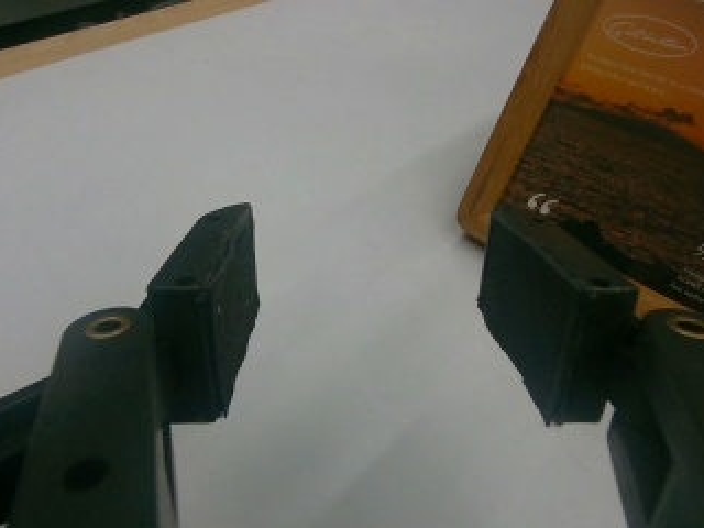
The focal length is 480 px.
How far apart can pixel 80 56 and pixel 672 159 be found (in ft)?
1.17

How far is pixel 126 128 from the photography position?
266 mm

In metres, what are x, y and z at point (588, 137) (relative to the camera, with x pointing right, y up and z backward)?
(0.086, 0.046, -0.176)

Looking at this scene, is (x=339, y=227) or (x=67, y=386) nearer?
(x=67, y=386)

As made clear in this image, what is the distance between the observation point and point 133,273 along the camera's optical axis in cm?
19.4

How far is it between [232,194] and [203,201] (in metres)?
0.01

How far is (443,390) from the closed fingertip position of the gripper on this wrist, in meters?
0.08

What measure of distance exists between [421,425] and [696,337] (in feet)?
0.32

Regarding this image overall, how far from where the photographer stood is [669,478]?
0.06 meters

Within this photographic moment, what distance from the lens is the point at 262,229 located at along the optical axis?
0.21 metres

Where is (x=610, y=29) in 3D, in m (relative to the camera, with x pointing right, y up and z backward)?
(0.087, 0.079, -0.162)

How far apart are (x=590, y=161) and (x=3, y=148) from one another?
0.932 feet

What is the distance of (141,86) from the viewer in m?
0.30

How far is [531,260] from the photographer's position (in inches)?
3.65

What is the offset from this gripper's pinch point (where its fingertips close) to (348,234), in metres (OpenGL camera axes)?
(-0.004, 0.009, -0.108)

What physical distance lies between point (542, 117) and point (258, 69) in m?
0.21

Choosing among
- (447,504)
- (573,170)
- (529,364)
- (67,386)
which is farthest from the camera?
(573,170)

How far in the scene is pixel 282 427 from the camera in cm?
15.3

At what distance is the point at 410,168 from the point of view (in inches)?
9.90

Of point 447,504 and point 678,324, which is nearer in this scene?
point 678,324

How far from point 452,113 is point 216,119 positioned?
0.460 ft

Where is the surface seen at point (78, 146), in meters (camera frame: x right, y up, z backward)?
(-0.148, 0.064, -0.253)

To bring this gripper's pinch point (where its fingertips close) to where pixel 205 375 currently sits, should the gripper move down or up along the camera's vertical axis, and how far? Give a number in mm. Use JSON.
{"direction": "down", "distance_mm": 23}

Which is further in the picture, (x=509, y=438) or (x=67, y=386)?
(x=509, y=438)

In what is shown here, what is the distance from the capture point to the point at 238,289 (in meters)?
0.09

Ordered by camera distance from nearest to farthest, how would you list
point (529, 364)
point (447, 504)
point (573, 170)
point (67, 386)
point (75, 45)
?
1. point (67, 386)
2. point (529, 364)
3. point (447, 504)
4. point (573, 170)
5. point (75, 45)

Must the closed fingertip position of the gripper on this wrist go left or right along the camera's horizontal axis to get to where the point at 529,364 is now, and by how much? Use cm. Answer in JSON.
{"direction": "right", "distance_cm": 3.2}
